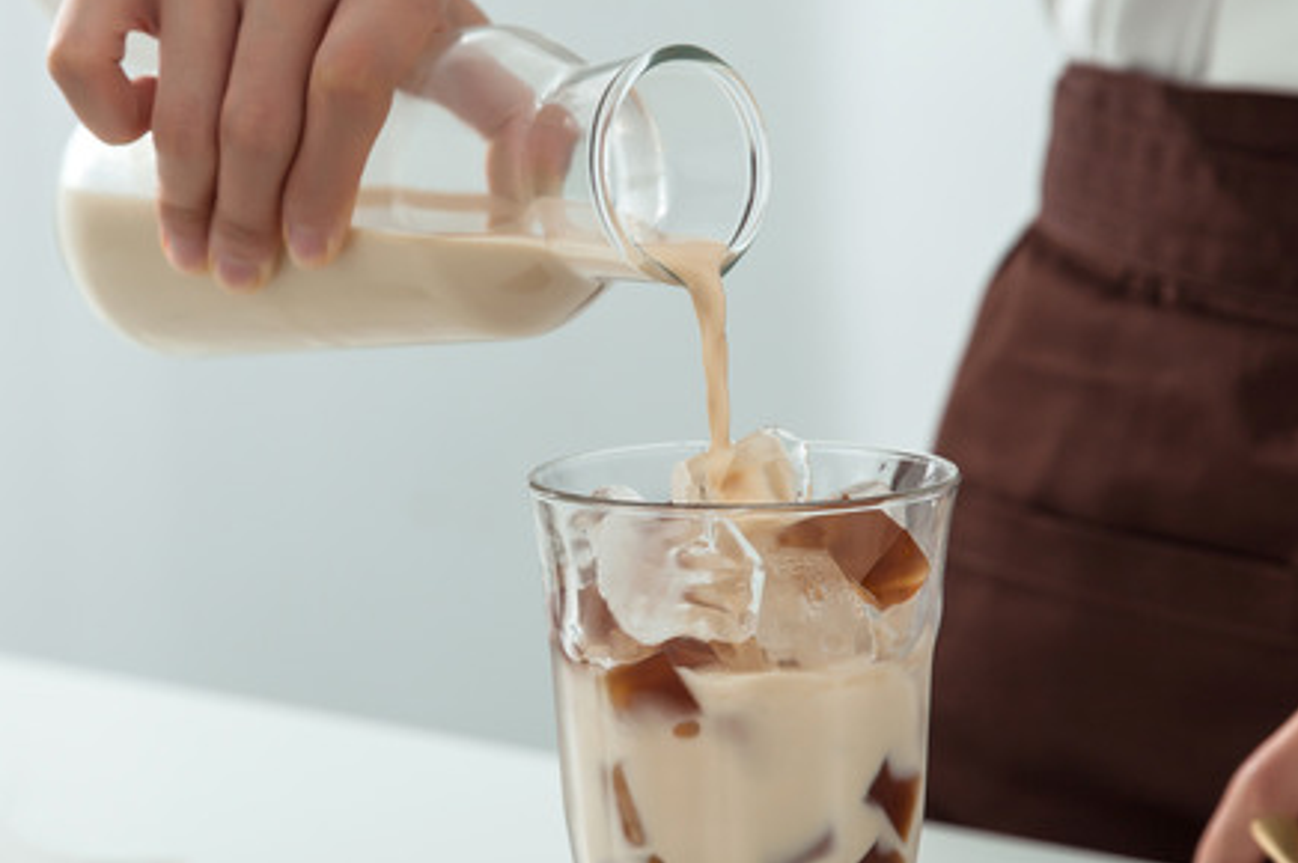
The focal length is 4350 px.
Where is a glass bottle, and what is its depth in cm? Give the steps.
Location: (456, 206)
Endpoints: (81, 290), (760, 135)
Size in pixels = √((760 − 81)² + (290 − 135)²) = 696 px
Actual size ≈ 14.6 cm
Depth = focal length × actual size ÷ size in pixels = 4350 × 14.6 ÷ 696 = 91.2 cm
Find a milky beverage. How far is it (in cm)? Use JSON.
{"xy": [745, 775], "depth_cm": 81.1}
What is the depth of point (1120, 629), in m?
1.180
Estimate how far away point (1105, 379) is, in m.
1.192
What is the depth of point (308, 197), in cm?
92.9
